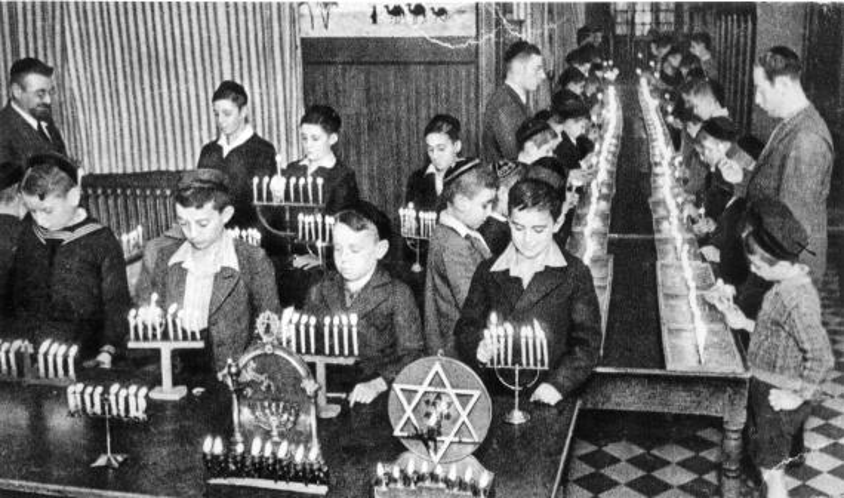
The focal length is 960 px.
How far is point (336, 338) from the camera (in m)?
3.608
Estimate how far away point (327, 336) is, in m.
3.617
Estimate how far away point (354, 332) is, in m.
3.654
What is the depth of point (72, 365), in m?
3.910
